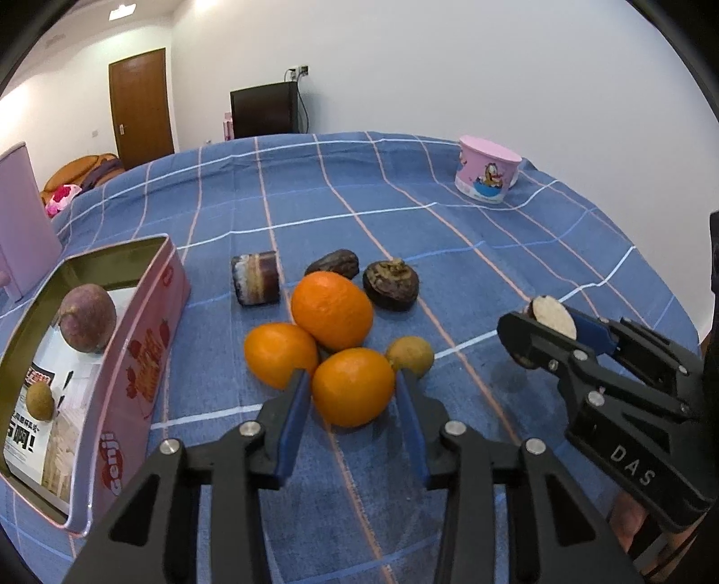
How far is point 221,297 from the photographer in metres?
0.18

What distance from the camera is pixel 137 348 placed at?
0.11 metres

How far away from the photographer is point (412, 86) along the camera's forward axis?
87.7 cm

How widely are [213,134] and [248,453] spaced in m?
3.16

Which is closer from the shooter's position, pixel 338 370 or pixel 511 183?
pixel 338 370

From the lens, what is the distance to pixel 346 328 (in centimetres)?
13.7

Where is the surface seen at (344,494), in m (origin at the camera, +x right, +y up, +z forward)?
(-0.003, -0.083, 0.101)

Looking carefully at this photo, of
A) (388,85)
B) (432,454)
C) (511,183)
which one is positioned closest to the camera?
(432,454)

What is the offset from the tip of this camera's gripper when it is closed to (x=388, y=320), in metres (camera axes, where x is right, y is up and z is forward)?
(0.024, 0.026, 0.047)

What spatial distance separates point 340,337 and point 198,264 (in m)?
0.16

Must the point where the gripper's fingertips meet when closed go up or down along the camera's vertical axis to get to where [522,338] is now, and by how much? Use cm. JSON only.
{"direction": "up", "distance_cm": 2.0}

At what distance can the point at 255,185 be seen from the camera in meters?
0.33

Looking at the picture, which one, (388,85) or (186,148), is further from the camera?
(186,148)

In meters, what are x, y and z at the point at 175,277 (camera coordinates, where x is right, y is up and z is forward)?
(-0.124, 0.021, 0.163)

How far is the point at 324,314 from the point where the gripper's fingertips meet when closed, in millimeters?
34

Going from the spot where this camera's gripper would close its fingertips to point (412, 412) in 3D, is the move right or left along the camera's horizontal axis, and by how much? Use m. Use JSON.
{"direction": "right", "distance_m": 0.021}

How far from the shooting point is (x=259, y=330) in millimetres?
132

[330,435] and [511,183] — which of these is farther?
[511,183]

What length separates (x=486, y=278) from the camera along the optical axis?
0.695ft

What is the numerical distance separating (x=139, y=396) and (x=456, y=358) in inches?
7.25

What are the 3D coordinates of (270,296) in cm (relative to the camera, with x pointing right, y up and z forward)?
(-5.3, 0.7, 17.2)

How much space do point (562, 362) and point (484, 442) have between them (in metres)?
0.05

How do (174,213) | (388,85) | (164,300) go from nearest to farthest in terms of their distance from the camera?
(164,300) → (174,213) → (388,85)

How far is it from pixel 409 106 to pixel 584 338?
124.1cm

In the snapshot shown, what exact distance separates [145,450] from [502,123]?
119.7cm

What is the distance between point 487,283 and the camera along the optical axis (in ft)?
0.68

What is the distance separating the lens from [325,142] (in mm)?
353
